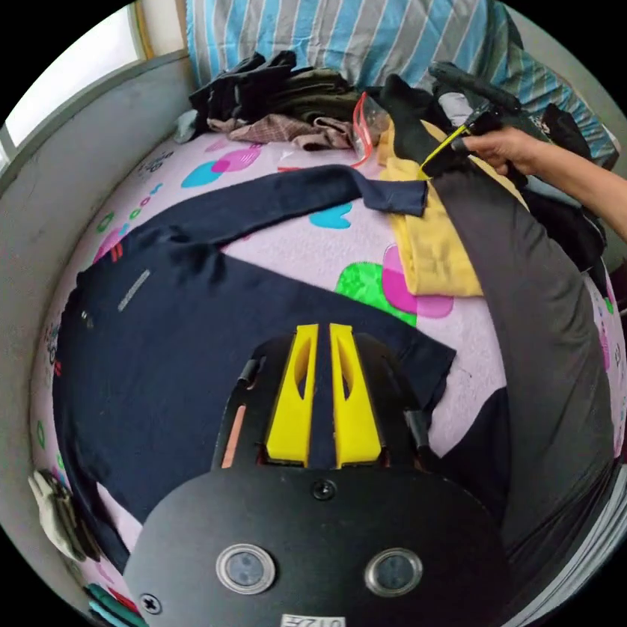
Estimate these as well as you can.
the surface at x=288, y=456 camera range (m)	0.06
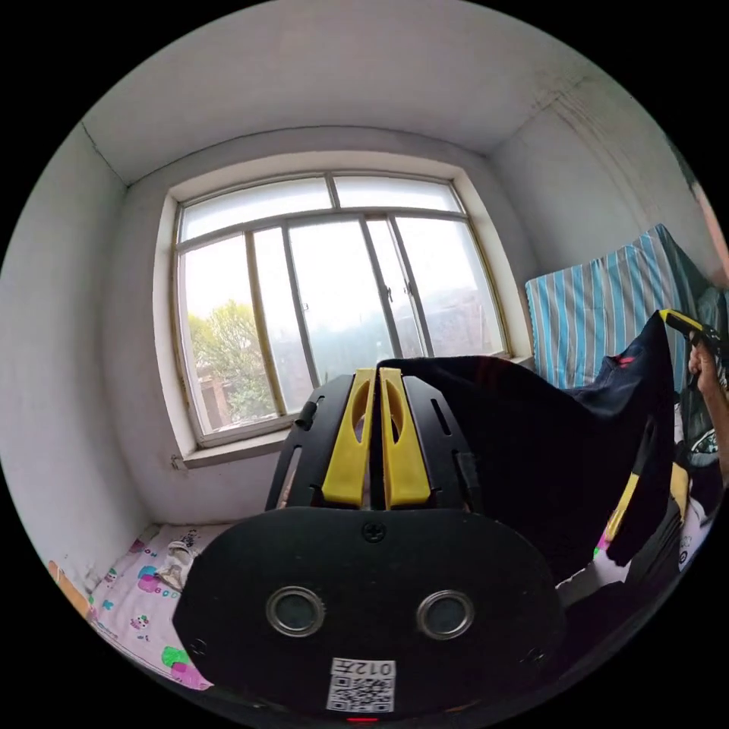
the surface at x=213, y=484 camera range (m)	1.16
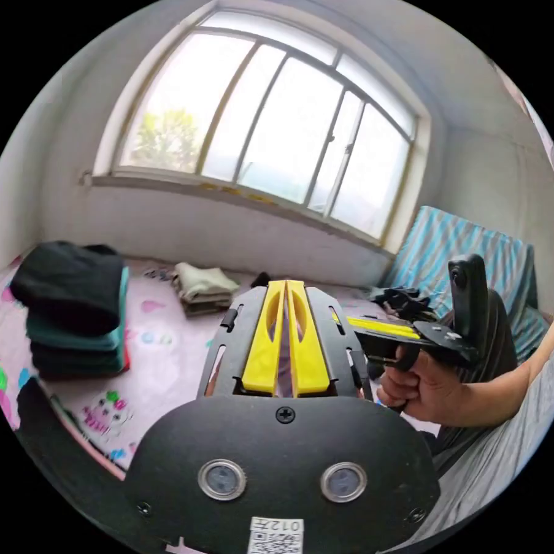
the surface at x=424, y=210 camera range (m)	1.62
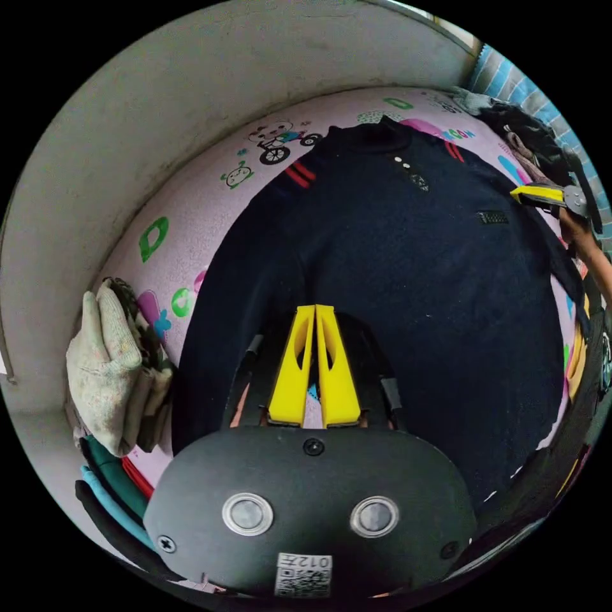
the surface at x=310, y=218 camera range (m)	0.26
